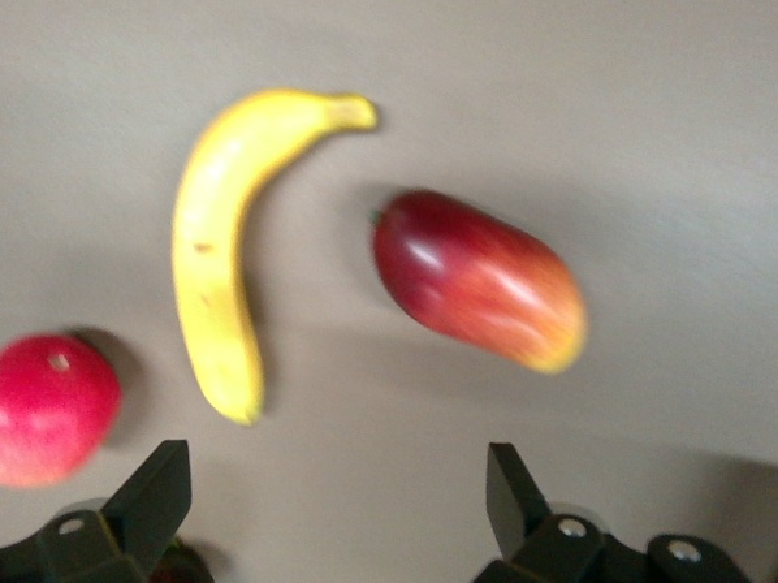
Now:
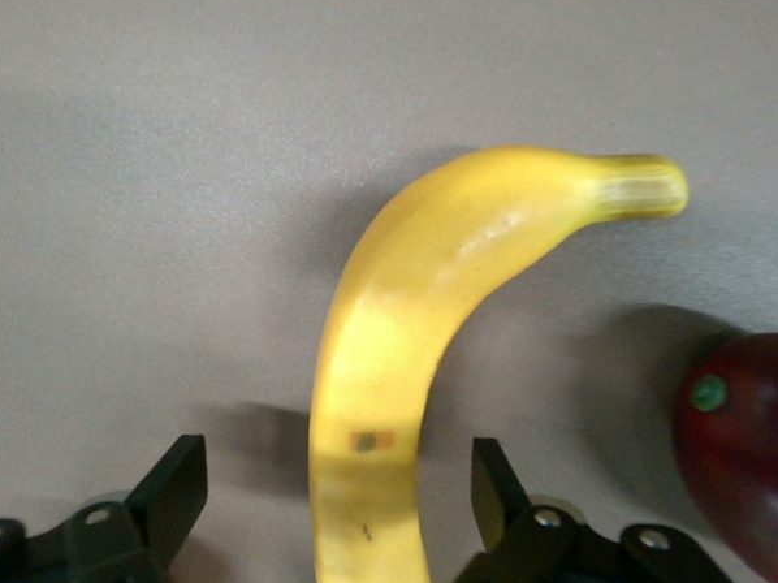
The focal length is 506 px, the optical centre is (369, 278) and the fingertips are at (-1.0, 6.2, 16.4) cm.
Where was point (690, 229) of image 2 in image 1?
[395, 138]
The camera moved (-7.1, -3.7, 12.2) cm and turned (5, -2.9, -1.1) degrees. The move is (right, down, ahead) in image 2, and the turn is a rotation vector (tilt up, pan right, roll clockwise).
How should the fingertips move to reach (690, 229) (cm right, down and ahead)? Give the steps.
Same point in image 1: (395, 138)
Lens distortion: small
Corrected for the turn = (395, 138) rotated by (-5, 2.9, 1.1) degrees = (422, 185)
Shift in x = 422 - 690 = -268 px
Pixels from centre = 422 - 369 = 53 px
Depth = (focal length * move right - pixels from centre * move ahead) / shift = (506 * (-7.1) - 53 * 12.2) / (-268) = (-3592.6 - 646.6) / (-268) = -4239.2 / (-268) = 15.8 cm
Right of the camera = (x - centre x) * depth / focal length = (690 - 369) * 15.8 / 506 = 10.0 cm
Down from the camera = (y - centre y) * depth / focal length = (229 - 278) * 15.8 / 506 = -1.5 cm
From the fingertips = (right, down, depth) - fingertips = (10.0, -1.5, 15.8) - (-1.0, 6.2, 16.4) = (11.0, -7.7, -0.6) cm
Would closing now pinch that exact spot? no
